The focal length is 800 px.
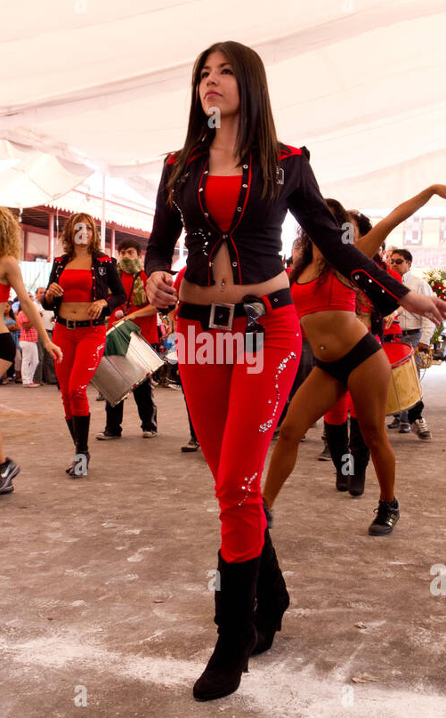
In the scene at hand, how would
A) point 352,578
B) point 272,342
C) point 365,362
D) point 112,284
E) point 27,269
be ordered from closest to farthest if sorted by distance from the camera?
point 272,342, point 352,578, point 365,362, point 112,284, point 27,269

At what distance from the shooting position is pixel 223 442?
8.33 ft

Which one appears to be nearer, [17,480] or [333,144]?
[17,480]

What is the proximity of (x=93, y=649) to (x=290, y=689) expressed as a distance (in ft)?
2.47

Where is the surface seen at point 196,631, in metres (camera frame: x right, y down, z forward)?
(-0.10, 1.04, 3.03)

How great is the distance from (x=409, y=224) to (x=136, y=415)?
109 feet

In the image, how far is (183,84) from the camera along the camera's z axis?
1206cm

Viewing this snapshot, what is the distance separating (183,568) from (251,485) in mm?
1471

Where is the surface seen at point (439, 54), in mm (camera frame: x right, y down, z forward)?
(3864, -5429, 14641)

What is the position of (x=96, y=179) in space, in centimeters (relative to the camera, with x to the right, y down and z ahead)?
(-264, -375, 1694)

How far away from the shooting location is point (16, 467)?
5534 millimetres

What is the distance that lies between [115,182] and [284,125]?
3.97m

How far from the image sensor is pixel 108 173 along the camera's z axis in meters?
15.0

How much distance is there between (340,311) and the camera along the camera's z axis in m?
4.46

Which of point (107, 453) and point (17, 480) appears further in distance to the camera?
point (107, 453)

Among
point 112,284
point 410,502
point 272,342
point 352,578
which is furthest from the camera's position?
point 112,284

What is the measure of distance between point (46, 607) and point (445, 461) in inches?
186

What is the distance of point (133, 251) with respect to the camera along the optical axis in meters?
9.21

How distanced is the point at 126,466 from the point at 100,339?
1111mm

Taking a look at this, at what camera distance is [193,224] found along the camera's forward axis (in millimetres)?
2593

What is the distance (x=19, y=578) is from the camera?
12.0ft

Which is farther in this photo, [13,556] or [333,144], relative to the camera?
[333,144]

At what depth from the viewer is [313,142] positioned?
18.0 m
